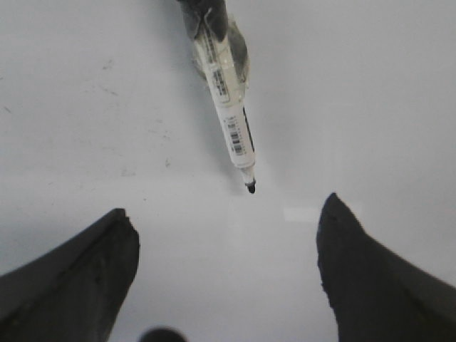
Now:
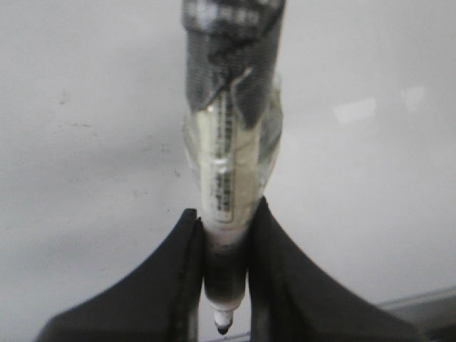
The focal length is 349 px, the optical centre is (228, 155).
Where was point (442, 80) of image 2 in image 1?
[399, 147]
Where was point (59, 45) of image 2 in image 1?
[143, 17]
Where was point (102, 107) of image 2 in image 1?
[148, 78]
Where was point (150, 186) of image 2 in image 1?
[151, 165]
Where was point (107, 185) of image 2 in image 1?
[115, 151]
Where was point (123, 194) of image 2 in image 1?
[125, 165]
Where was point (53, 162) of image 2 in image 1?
[82, 112]
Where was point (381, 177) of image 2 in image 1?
hidden
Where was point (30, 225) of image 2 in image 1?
[25, 170]
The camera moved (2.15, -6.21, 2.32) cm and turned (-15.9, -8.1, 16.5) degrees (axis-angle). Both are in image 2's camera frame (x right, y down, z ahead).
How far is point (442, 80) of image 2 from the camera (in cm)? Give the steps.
In image 1: (399, 147)
Lens distortion: small
Corrected for the turn = (399, 147) rotated by (15.9, 8.1, -16.5) degrees = (454, -23)
Shift in y = -23 - 80 = -103 px
Pixels from centre = -23 - 155 = -178 px
Depth = (focal length × move down - pixels from centre × move ahead) / shift = (349 × (-6.21) - (-178) × 2.32) / (-103) = (-2167.29 - (-412.96)) / (-103) = -1754.33 / (-103) = 17.0 cm
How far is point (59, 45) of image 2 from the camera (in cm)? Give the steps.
In image 1: (143, 17)
Lens distortion: small
Corrected for the turn = (143, 17) rotated by (15.9, 8.1, -16.5) degrees = (130, -75)
Shift in y = -75 - 45 = -120 px
Pixels from centre = -75 - 155 = -230 px
Depth = (focal length × move down - pixels from centre × move ahead) / shift = (349 × (-6.21) - (-230) × 2.32) / (-120) = (-2167.29 - (-533.6)) / (-120) = -1633.69 / (-120) = 13.6 cm
